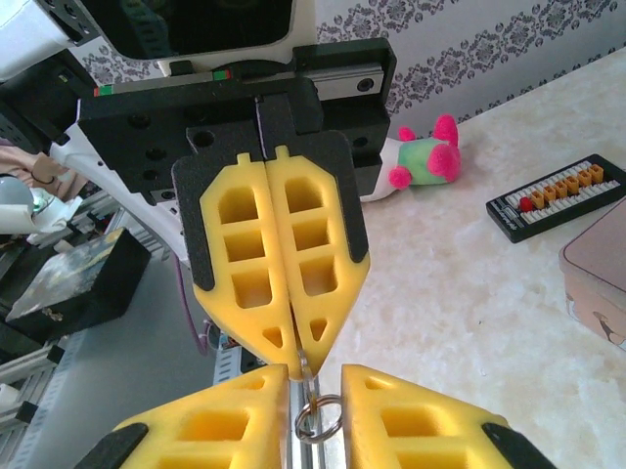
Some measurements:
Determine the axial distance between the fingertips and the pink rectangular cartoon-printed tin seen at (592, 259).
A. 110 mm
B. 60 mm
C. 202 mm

C.

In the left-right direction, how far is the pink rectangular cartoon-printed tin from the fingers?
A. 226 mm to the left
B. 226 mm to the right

B.

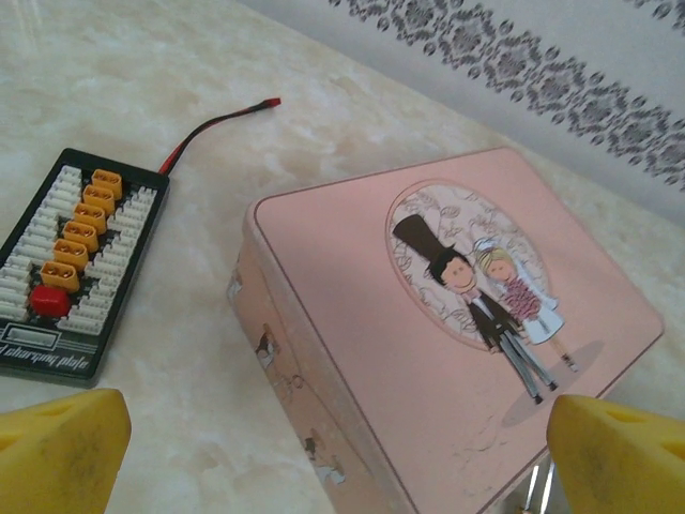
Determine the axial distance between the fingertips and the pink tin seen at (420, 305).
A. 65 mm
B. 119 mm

B.

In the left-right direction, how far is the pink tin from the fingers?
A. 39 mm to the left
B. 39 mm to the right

B.

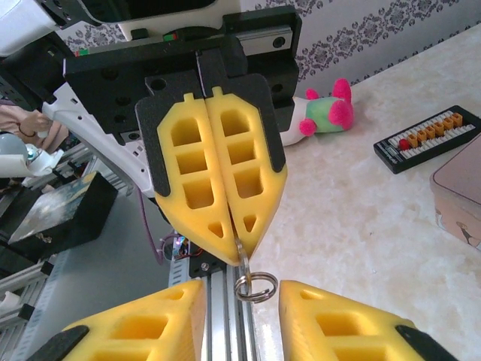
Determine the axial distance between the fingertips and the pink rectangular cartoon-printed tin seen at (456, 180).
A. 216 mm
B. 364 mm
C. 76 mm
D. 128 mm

A.

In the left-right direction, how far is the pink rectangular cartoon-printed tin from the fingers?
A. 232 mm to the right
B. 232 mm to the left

A.

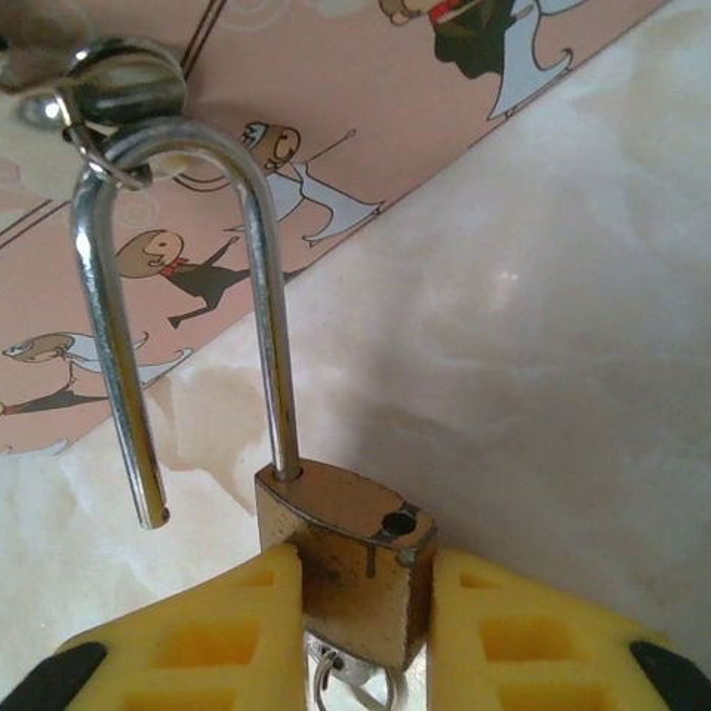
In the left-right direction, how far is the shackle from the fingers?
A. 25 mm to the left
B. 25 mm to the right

A.

